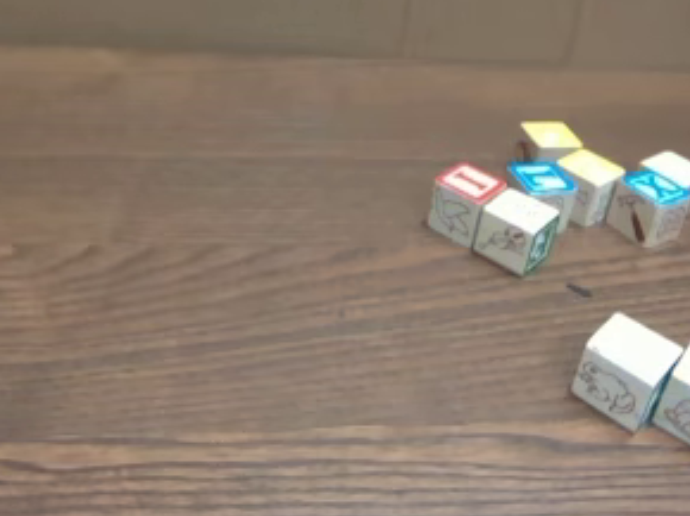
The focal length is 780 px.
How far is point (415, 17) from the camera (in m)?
0.626
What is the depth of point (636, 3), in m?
0.640
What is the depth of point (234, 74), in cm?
58.5
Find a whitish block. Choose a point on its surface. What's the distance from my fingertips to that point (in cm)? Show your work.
Where the fingertips would meet: at (311, 418), depth ≈ 9.5 cm
Whitish block: at (631, 355), depth ≈ 31.4 cm
Forward = object depth − fingertip depth = 31.4 − 9.5 = 21.9 cm
Right of the fingertips ≈ 12.9 cm
Down from the fingertips ≈ 5.2 cm
Distance = √(forward² + right² + down²) = √(21.9² + 12.9² + 5.2²) = 25.9 cm
